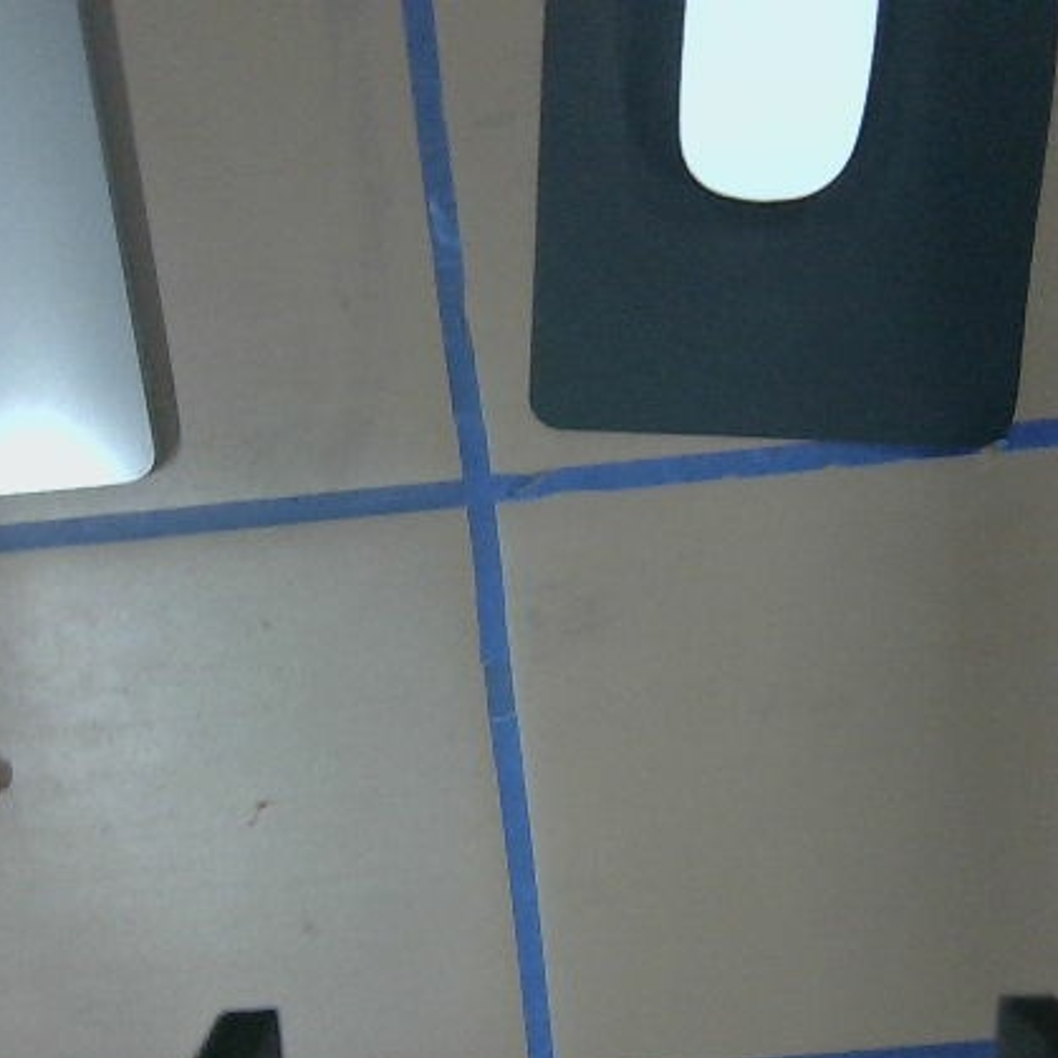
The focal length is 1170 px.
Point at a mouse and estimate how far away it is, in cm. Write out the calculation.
Pixel: (773, 69)
Opposite edges: (680, 101), (864, 101)
Size in pixels = 864 - 680 = 184 px
True size ≈ 6.0 cm
Depth = focal length * true size / size in pixels = 1170 * 6.0 / 184 = 38.2 cm
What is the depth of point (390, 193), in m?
0.385
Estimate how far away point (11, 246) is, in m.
0.385
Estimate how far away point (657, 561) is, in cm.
41.5
